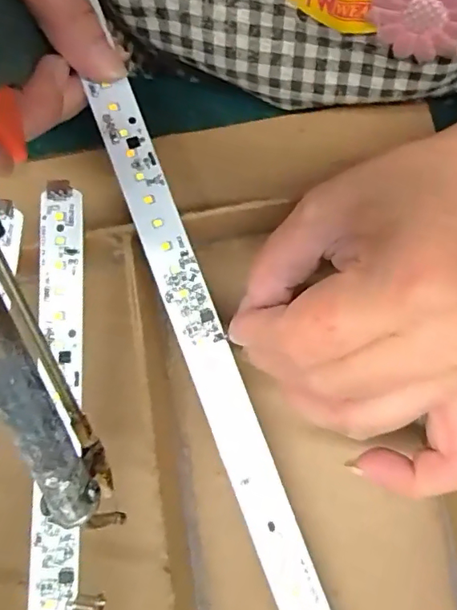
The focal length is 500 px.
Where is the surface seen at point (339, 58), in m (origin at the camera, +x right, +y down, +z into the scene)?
(0.047, -0.104, 0.199)

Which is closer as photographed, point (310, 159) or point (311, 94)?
point (311, 94)

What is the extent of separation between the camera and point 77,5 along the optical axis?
18.2 centimetres

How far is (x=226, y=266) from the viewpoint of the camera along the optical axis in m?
0.237

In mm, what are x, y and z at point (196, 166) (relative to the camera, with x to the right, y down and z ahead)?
(-15, -68, 243)

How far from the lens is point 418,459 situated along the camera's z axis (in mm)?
174

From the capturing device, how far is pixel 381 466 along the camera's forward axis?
180 mm

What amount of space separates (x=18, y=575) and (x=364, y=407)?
0.164 meters

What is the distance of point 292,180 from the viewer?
24.2 centimetres

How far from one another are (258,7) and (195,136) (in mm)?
70

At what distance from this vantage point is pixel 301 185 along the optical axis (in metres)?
0.240

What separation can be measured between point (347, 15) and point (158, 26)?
83mm

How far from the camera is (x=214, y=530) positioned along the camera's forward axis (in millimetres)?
224

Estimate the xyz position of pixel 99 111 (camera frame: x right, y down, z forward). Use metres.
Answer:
(-0.051, -0.079, 0.202)

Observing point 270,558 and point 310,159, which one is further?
point 310,159

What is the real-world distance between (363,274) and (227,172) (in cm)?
12.6

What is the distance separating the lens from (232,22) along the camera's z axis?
20.0 cm

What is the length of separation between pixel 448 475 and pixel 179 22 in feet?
0.666

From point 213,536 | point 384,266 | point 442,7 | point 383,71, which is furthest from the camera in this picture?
point 213,536

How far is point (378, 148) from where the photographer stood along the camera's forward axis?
0.774 ft

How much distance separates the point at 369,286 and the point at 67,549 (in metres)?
0.145

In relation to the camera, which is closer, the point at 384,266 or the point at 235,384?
the point at 384,266

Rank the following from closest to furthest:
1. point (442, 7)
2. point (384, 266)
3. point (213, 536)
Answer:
point (384, 266) → point (442, 7) → point (213, 536)
